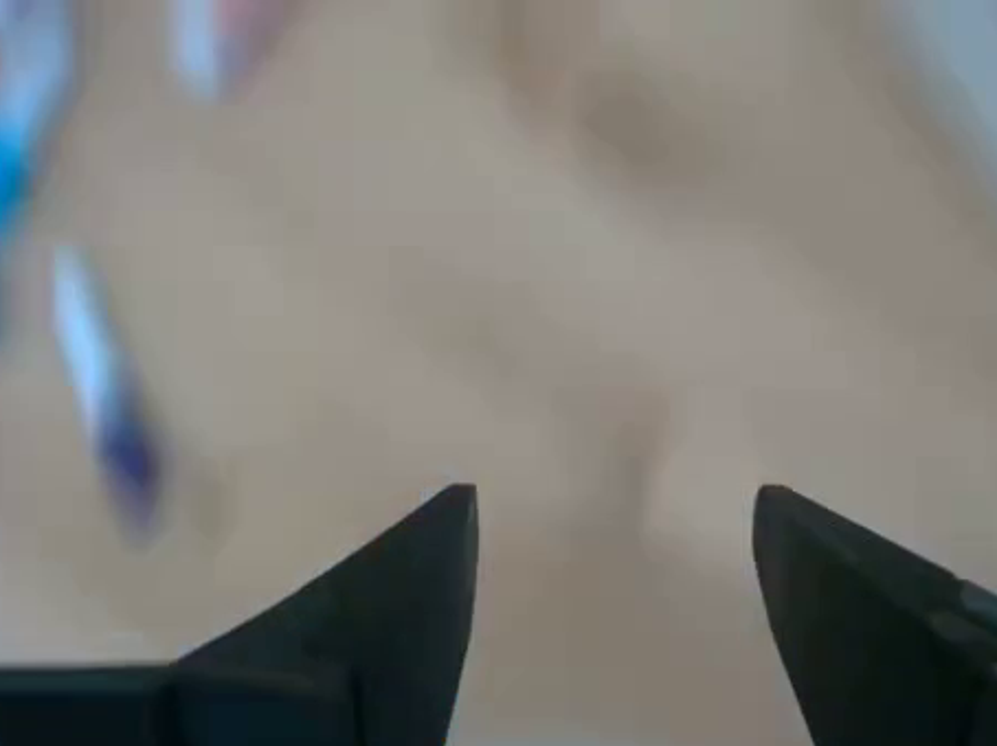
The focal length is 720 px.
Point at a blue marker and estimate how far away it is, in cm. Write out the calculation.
Pixel: (97, 369)
Edges: (61, 249), (148, 525)
Size in pixels = sqrt((148 - 61)**2 + (525 - 249)**2) = 289 px
Physical size ~ 10.4 cm
Depth = focal length * physical size / size in pixels = 720 * 10.4 / 289 = 25.9 cm
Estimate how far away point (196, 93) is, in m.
0.265
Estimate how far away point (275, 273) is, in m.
0.259
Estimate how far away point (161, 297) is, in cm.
25.5
